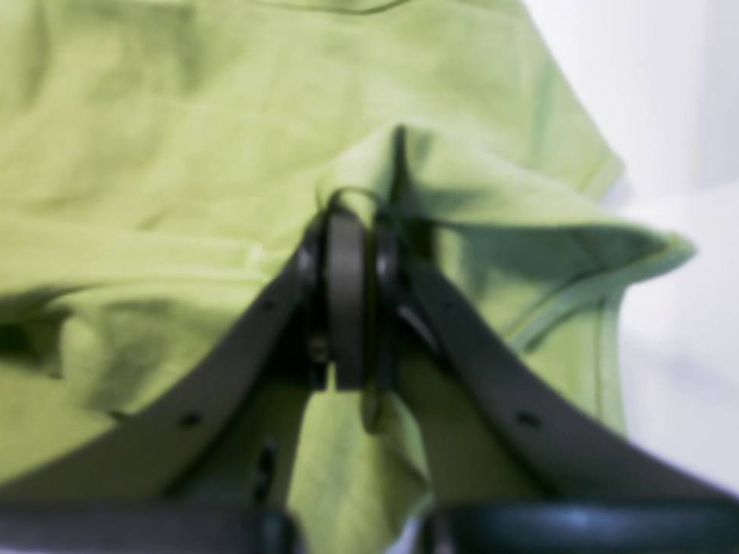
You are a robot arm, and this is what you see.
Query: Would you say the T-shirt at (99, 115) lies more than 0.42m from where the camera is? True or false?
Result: false
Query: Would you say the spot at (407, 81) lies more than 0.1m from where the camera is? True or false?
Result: true
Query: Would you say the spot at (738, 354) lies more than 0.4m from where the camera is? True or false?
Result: false
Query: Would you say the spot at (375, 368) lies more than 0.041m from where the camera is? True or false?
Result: true
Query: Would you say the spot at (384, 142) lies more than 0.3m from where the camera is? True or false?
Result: false
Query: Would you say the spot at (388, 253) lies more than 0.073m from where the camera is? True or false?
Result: true
